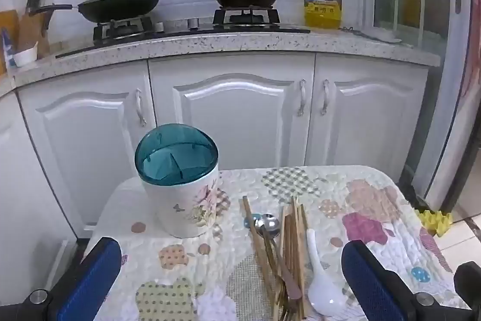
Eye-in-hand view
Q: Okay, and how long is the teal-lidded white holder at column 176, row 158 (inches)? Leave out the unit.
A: 7.1
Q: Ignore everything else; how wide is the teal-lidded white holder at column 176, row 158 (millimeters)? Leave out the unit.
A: 105
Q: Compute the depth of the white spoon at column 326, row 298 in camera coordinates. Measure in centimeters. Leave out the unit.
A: 29.3
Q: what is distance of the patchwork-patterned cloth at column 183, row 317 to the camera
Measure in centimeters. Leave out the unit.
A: 29.1
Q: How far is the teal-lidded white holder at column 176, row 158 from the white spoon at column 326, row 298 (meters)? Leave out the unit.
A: 0.310
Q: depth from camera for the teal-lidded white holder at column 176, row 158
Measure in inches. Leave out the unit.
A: 16.9
